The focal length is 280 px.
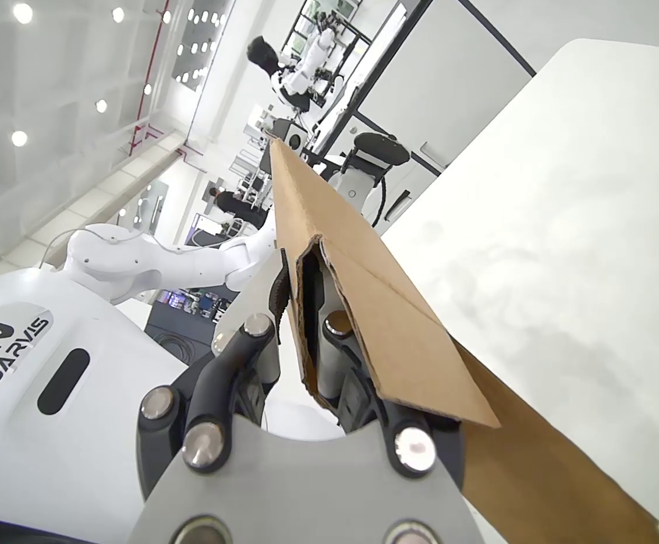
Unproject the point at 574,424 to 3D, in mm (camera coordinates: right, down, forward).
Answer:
(248, 155, 281)

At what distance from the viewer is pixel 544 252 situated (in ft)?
1.25

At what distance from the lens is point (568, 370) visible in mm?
305

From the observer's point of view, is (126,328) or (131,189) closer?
(126,328)

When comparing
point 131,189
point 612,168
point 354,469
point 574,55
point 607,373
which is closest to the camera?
point 354,469

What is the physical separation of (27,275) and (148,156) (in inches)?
299.47

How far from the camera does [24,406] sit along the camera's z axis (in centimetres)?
22.4

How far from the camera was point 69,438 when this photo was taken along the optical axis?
0.25m

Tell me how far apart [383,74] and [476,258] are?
0.59 meters

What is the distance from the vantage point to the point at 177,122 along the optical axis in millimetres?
6442

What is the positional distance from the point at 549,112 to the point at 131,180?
7451 mm

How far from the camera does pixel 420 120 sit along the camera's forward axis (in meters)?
0.81

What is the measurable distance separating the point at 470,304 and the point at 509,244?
10.9cm

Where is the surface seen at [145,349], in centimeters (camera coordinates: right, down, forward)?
(-24.3, 10.3, 35.5)

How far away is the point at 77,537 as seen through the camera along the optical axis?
0.818 feet

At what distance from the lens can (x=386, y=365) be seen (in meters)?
0.07

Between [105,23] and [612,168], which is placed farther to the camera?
[105,23]

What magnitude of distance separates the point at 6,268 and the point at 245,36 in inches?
248.66

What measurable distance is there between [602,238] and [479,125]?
649mm

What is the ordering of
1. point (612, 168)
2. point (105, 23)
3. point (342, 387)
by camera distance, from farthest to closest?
point (105, 23)
point (612, 168)
point (342, 387)

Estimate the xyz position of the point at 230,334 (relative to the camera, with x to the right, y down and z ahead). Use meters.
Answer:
(-0.031, 0.019, 0.084)

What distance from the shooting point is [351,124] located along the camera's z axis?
2.686 ft

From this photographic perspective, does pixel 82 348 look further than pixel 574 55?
No
